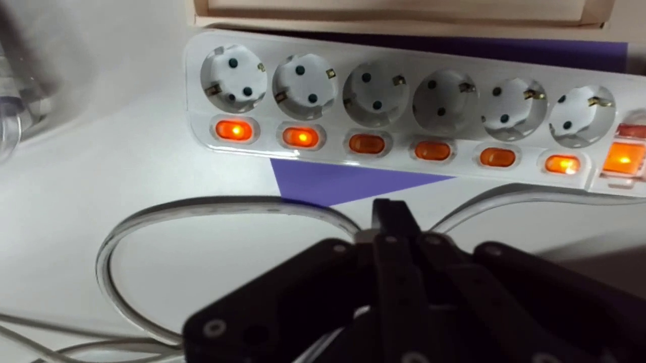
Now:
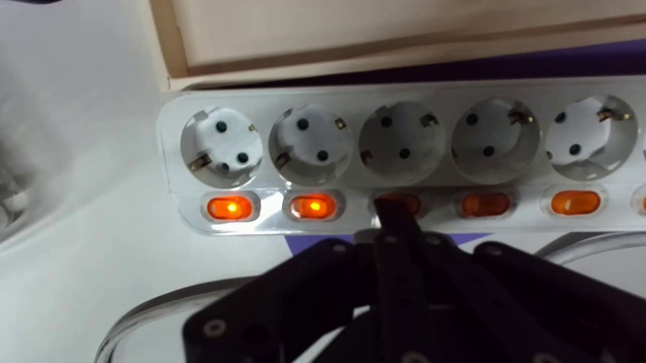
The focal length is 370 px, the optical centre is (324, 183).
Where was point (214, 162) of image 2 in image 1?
[223, 92]
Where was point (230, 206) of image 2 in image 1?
[234, 129]
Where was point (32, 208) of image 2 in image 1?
[54, 114]
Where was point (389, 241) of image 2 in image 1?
on the gripper
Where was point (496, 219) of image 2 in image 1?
[438, 163]
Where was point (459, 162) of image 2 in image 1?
[417, 117]
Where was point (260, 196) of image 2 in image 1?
[260, 124]
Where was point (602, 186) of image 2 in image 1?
[518, 148]
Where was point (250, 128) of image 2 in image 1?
[259, 66]
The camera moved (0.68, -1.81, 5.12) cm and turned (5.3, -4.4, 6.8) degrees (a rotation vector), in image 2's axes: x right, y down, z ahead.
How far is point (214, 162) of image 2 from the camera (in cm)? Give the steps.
In image 1: (223, 92)
Lens distortion: small
Without the rotation = (223, 92) rotated by (-5.3, 4.4, -6.8) degrees = (247, 139)
Disparity in x = 247 − 214 = 33 px
Pixels from centre = 247 − 324 = -77 px
Depth = (focal length × move right − pixels from centre × move ahead) ÷ disparity = (370 × 0.68 − (-77) × 5.12) ÷ 33 = (251.6 − (-394.24)) ÷ 33 = 645.84 ÷ 33 = 19.6 cm
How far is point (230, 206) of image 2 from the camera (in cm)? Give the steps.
In image 1: (234, 129)
Lens distortion: small
Without the rotation = (234, 129) rotated by (-5.3, 4.4, -6.8) degrees = (261, 173)
Disparity in y = 173 − 206 = -33 px
Pixels from centre = 173 − 183 = -10 px
Depth = (focal length × move down − pixels from centre × move ahead) ÷ disparity = (370 × (-1.81) − (-10) × 5.12) ÷ (-33) = (-669.7 − (-51.2)) ÷ (-33) = -618.5 ÷ (-33) = 18.7 cm
